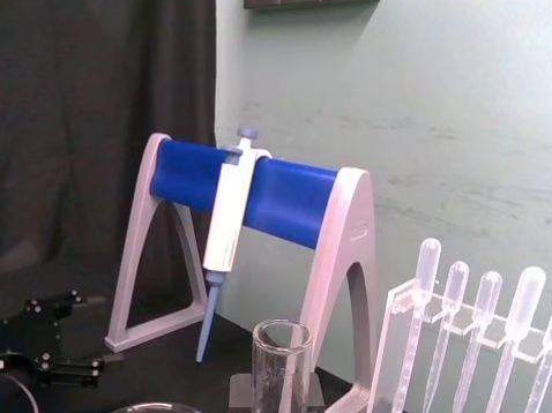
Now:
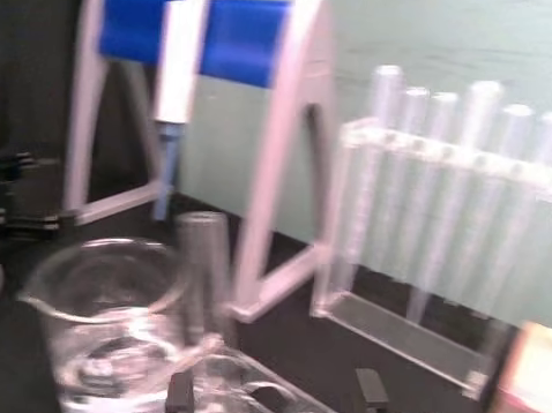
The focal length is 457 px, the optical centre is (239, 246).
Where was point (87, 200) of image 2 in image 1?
[129, 325]
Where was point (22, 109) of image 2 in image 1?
[76, 224]
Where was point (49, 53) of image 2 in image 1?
[105, 175]
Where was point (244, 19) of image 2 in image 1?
[289, 182]
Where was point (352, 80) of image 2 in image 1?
[392, 207]
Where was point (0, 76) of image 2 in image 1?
[60, 196]
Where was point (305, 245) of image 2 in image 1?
[346, 384]
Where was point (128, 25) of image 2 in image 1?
[180, 173]
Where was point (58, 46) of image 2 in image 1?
[114, 169]
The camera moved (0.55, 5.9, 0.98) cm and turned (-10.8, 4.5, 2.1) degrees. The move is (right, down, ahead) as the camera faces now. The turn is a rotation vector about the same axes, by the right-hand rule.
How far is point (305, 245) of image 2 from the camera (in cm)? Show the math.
In image 1: (346, 384)
Lens distortion: small
Without the rotation = (346, 384) rotated by (10.8, -4.5, -2.1) degrees = (309, 290)
Disparity in y = 290 − 245 = 45 px
Pixels from centre = 290 − 246 = 44 px
Depth = (focal length × move down − pixels from centre × move ahead) / disparity = (457 × 5.9 − 44 × 0.98) / 45 = (2696.3 − 43.12) / 45 = 2653.18 / 45 = 59.0 cm
